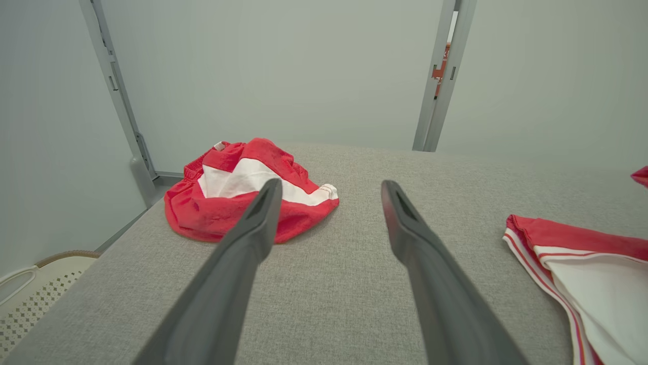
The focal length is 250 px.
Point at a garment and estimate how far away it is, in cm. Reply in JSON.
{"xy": [208, 199], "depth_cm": 25.3}
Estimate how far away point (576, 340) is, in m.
0.181
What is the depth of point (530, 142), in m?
0.749
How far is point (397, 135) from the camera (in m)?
0.785
